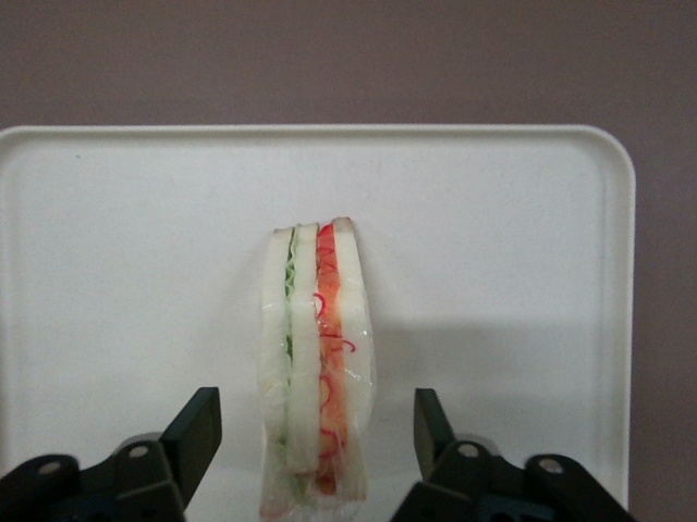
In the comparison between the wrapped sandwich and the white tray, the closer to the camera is the wrapped sandwich.
